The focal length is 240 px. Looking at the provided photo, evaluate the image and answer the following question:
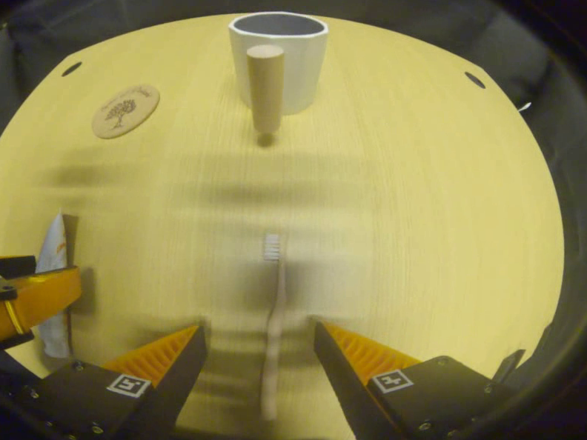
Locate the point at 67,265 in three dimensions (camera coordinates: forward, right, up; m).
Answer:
(0.150, -0.217, -0.052)

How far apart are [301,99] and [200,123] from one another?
0.334 ft

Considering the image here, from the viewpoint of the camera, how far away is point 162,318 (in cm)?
15.4

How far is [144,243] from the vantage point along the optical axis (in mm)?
169

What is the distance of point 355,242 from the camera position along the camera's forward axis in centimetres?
18.7

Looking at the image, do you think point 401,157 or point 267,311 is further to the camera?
point 401,157

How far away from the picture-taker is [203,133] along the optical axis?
0.20 meters

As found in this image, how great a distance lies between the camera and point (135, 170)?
18.4 centimetres

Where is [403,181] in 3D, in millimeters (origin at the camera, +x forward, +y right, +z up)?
(207, 105, 41)

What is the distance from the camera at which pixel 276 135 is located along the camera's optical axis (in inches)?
8.18

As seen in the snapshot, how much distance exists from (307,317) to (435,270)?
126 millimetres

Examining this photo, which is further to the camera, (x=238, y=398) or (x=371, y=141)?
(x=371, y=141)

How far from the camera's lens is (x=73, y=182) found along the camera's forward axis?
0.17 metres

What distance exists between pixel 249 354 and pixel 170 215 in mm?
143

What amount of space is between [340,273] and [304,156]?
116 millimetres

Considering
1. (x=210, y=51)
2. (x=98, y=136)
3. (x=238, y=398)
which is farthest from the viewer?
(x=210, y=51)

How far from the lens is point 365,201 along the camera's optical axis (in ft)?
0.65

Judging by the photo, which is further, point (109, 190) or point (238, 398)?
point (109, 190)

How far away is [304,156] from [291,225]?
0.07 m

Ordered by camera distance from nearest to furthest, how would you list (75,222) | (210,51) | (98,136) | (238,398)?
1. (238,398)
2. (75,222)
3. (98,136)
4. (210,51)

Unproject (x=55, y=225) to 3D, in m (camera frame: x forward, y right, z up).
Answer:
(0.130, -0.205, -0.006)

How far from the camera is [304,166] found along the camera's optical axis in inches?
7.92

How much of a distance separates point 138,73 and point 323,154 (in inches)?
11.61
